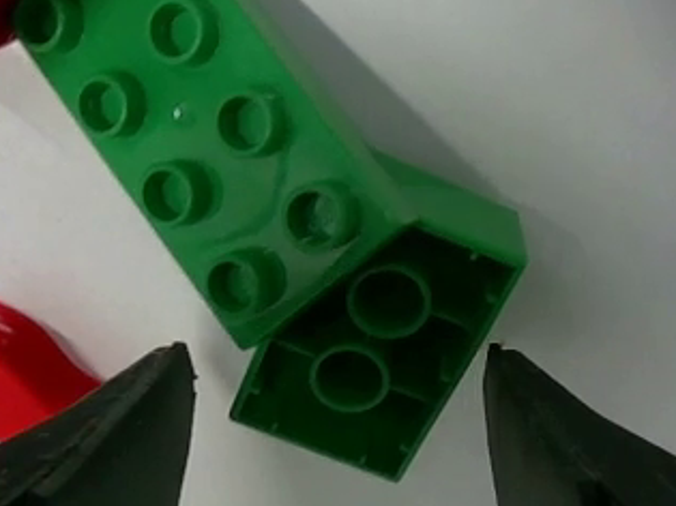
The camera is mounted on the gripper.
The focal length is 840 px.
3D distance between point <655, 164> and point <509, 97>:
27 mm
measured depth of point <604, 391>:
157 mm
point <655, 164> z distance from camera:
136 mm
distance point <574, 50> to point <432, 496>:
95 mm
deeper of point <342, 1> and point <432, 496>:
Point <432, 496>
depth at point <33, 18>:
124 mm
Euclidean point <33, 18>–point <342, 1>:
46 mm
